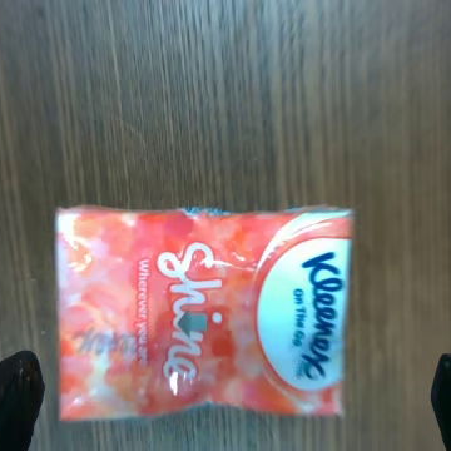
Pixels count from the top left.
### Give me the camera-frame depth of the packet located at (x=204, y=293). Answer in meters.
0.094 meters

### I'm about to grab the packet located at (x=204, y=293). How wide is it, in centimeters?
4.6 centimeters

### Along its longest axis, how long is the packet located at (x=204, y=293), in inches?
2.6 inches

